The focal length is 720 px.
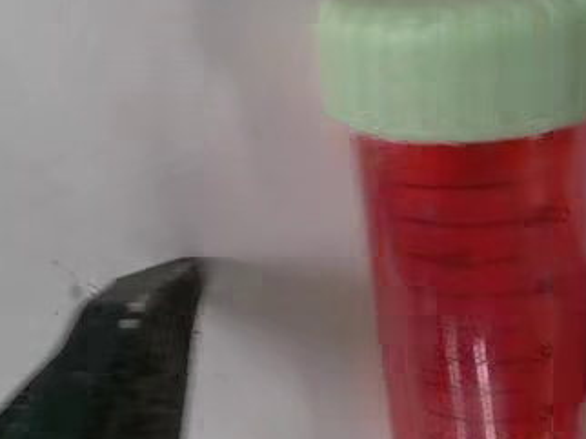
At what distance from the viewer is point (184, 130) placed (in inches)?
3.84

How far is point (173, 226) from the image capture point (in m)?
0.102

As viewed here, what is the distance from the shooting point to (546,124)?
71 mm

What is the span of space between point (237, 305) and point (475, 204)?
0.043 metres

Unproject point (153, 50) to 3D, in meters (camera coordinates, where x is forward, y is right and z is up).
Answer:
(0.094, -0.018, 0.022)

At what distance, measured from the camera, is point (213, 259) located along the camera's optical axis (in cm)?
10.4

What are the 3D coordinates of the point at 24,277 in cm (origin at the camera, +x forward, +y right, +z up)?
(10.5, -3.9, -0.8)

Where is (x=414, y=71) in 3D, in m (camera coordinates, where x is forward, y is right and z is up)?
(0.072, 0.012, 0.015)

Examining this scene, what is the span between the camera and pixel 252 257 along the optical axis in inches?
4.10

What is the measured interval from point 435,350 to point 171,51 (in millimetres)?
50

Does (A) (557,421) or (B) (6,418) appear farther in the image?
(A) (557,421)

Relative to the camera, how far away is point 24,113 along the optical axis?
0.097 metres

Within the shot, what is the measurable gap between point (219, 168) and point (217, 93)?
1.0 cm

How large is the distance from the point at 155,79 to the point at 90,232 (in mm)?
24

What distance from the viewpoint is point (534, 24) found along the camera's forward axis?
70 mm

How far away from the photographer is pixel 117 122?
9.7 cm

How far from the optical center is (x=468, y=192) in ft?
0.254

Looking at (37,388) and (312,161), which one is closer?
(37,388)

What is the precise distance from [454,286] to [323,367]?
1.41 inches
